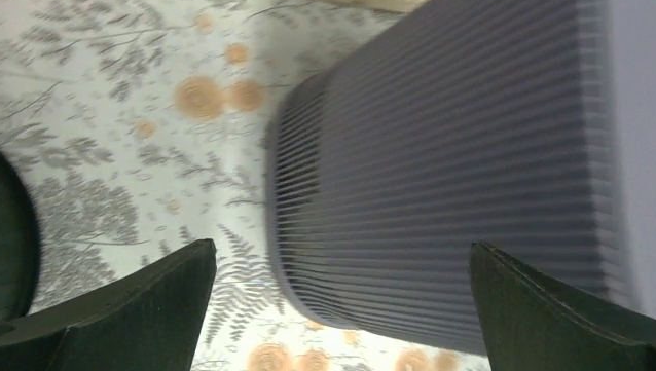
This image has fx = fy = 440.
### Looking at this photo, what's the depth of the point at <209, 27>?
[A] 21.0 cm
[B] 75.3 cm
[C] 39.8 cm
[C]

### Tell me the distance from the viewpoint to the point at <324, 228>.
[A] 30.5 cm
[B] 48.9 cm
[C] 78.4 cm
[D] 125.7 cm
[A]

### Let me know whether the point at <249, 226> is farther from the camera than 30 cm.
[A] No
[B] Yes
[B]

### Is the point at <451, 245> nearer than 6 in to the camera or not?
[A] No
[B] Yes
[A]

